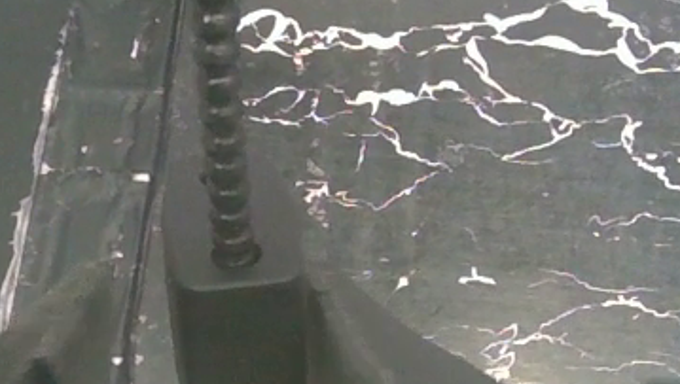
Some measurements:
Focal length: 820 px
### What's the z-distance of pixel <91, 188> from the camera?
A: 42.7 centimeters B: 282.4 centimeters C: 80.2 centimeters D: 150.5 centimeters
A

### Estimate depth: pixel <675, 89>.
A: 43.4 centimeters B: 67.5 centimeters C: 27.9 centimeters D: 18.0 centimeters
A

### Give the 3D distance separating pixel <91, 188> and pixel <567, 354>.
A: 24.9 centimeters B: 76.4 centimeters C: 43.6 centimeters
A

